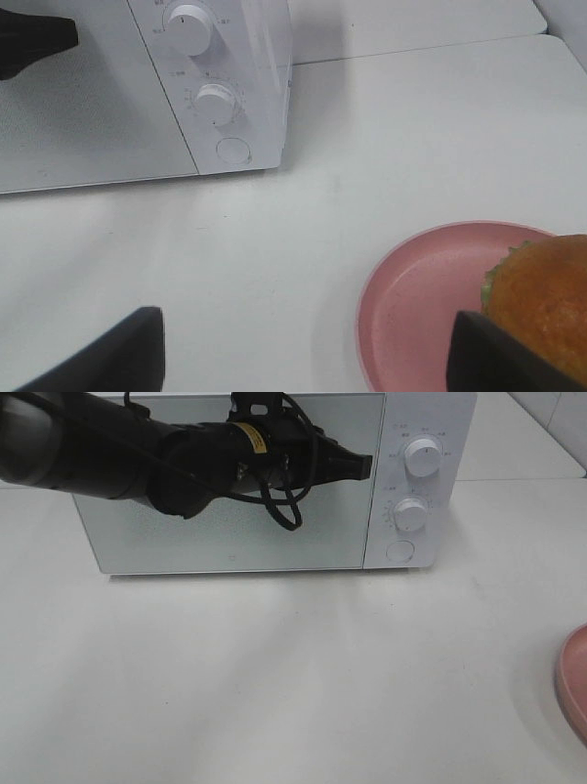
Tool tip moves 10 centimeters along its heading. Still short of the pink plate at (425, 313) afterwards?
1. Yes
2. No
1

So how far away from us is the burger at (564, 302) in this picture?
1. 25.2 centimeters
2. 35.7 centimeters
1

